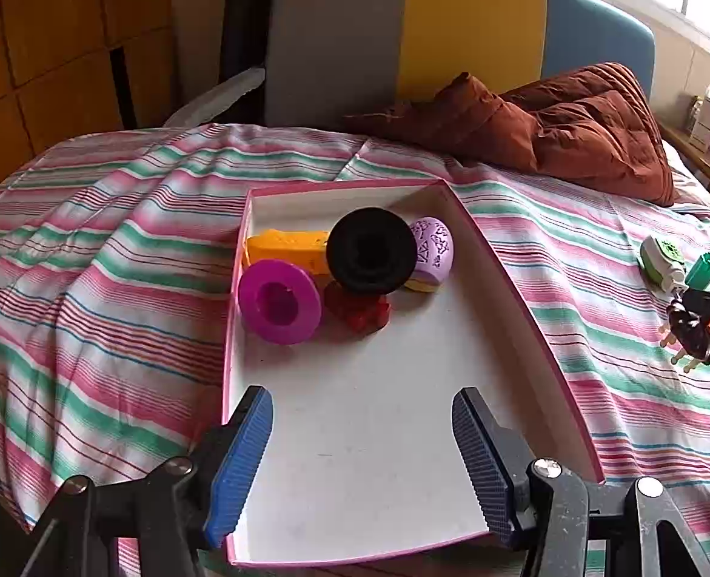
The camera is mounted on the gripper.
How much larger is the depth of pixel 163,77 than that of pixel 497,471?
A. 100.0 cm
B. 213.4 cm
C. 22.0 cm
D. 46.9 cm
A.
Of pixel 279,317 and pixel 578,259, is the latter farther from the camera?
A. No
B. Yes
B.
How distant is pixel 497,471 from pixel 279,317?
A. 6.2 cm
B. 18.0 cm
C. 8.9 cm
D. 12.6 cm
B.
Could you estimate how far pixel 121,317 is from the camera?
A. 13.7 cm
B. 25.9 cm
B.
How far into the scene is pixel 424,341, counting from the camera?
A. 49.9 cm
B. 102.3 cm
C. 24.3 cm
C.
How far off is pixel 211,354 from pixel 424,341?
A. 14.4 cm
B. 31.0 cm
A.
